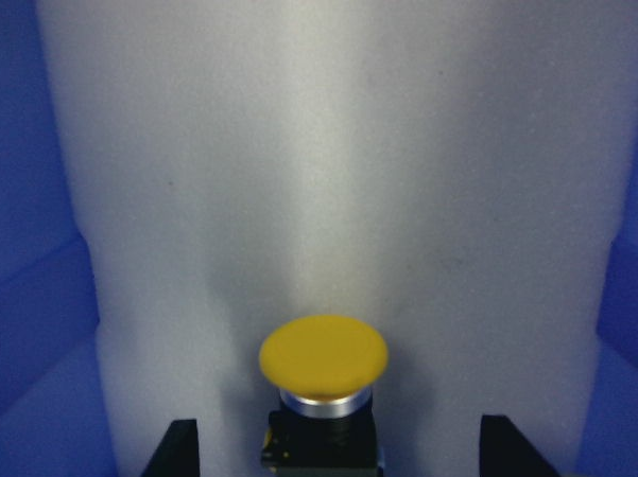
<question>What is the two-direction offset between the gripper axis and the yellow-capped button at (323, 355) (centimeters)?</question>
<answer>0.5cm to the left, 2.8cm up</answer>
